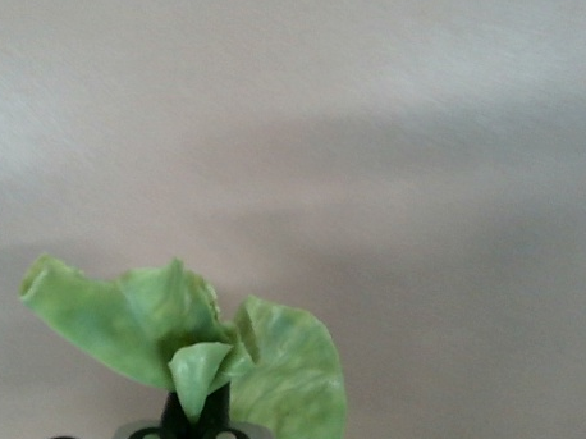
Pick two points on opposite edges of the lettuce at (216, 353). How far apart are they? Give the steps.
Real size ~ 10.5 cm
Opposite edges: (24, 276), (346, 405)
Apparent size = sqrt((346 - 24)**2 + (405 - 276)**2) = 347 px
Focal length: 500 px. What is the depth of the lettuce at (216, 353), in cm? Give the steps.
Distance from the camera = focal length * real size / apparent size = 500 * 10.5 / 347 = 15.1 cm
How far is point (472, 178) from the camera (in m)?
0.250
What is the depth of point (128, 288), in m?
0.142
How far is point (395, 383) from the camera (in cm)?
26.9
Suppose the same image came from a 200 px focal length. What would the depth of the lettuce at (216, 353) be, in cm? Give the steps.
Distance from the camera = focal length * real size / apparent size = 200 * 10.5 / 347 = 6.1 cm
